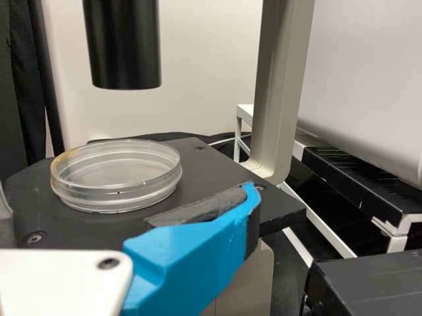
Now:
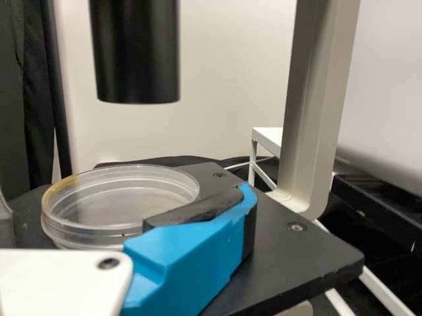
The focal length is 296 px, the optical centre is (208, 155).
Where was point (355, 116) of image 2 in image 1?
[322, 95]
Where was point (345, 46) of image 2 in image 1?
[301, 41]
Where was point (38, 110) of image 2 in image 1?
[29, 90]
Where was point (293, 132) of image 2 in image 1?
[261, 113]
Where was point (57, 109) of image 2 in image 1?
[47, 89]
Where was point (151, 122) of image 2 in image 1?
[141, 100]
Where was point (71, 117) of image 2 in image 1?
[61, 96]
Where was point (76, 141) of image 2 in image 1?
[68, 120]
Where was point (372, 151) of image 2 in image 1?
[334, 127]
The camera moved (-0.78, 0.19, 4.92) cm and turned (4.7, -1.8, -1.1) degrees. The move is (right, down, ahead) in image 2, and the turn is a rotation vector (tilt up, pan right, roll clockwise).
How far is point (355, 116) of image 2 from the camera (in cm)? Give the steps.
Match in image 1: (322, 95)
Lens distortion: small
With the camera's turn undone = (322, 95) rotated by (-4.7, 1.8, 1.1) degrees = (332, 122)
Shift in x = 332 - 355 = -23 px
Pixels from centre = 332 - 208 = 124 px
Depth = (focal length · move right - pixels from centre · move ahead) / shift = (296 · (-0.78) - 124 · 4.92) / (-23) = (-230.88 - 610.08) / (-23) = -840.96 / (-23) = 36.6 cm
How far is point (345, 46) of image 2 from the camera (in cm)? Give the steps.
Match in image 1: (301, 41)
Lens distortion: small
With the camera's turn undone = (301, 41) rotated by (-4.7, 1.8, 1.1) degrees = (311, 69)
Shift in x = 311 - 345 = -34 px
Pixels from centre = 311 - 208 = 103 px
Depth = (focal length · move right - pixels from centre · move ahead) / shift = (296 · (-0.78) - 103 · 4.92) / (-34) = (-230.88 - 506.76) / (-34) = -737.64 / (-34) = 21.7 cm
